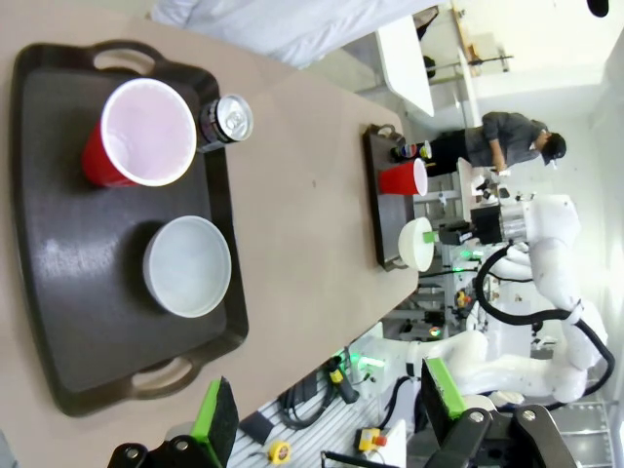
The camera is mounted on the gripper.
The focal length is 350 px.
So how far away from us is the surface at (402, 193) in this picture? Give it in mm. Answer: Roughly 931 mm.
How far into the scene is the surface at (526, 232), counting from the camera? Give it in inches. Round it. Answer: 25 in from the camera.
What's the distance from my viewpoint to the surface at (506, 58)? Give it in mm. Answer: Depth: 3865 mm.
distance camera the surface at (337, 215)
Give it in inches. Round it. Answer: The depth is 30 in.
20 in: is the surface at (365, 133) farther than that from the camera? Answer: yes
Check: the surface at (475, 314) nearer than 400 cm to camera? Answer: yes
